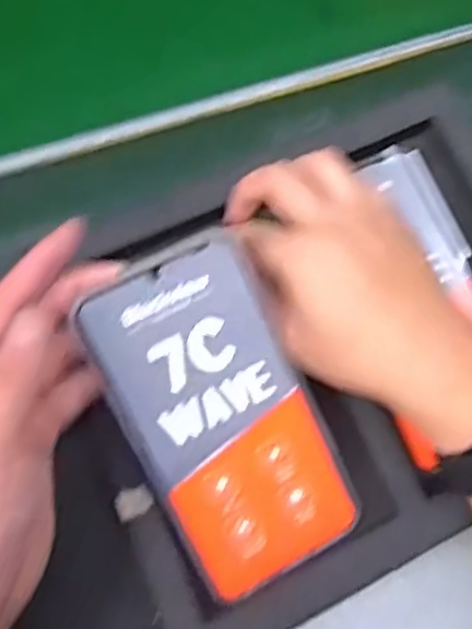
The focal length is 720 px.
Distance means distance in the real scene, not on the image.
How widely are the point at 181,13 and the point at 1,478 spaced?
53.4 cm

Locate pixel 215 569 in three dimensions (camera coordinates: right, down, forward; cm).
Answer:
(-0.6, 11.4, 36.7)

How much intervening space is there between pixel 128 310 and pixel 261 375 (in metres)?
0.068

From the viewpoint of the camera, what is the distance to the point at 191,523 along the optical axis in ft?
1.186

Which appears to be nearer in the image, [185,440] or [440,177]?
[185,440]

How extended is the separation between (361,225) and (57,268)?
13.7 cm

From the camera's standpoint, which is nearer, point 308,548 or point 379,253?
point 379,253

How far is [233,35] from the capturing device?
2.326ft

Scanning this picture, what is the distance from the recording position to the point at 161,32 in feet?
2.254

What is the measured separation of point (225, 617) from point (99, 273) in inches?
6.63

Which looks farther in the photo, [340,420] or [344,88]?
[344,88]

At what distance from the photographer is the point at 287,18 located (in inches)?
27.94

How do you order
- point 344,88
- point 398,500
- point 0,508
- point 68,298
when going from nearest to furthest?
point 0,508 < point 68,298 < point 398,500 < point 344,88

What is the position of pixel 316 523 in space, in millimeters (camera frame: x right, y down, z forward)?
(41, 98, 370)

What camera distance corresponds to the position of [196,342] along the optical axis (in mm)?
338

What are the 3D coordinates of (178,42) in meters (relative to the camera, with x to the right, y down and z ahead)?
(-0.058, -0.272, 0.696)

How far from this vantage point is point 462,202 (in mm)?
396

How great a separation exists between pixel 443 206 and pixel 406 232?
0.067m

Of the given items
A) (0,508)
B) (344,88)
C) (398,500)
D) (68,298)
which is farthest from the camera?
(344,88)

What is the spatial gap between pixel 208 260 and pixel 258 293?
2.8 centimetres

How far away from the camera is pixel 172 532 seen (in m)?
0.369

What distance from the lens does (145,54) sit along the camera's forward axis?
68.9 cm

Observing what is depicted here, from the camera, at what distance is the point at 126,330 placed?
331 mm
